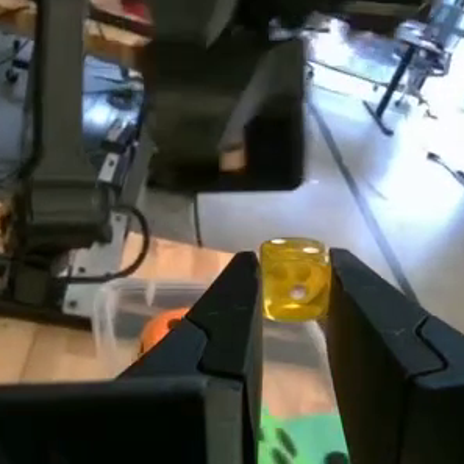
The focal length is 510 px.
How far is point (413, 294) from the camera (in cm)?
241.0
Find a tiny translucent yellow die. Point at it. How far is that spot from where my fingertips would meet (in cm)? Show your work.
Where the fingertips would meet: at (302, 279), depth ≈ 10.9 cm
Tiny translucent yellow die: at (296, 272), depth ≈ 9.6 cm
Forward = object depth − fingertip depth = 9.6 − 10.9 = -1.3 cm
Right of the fingertips ≈ -0.3 cm
Down from the fingertips ≈ -0.3 cm
Distance = √(forward² + right² + down²) = √((-1.3)² + (-0.3)² + (-0.3)²) = 1.4 cm
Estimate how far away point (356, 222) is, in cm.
285.4
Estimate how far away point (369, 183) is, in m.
3.356
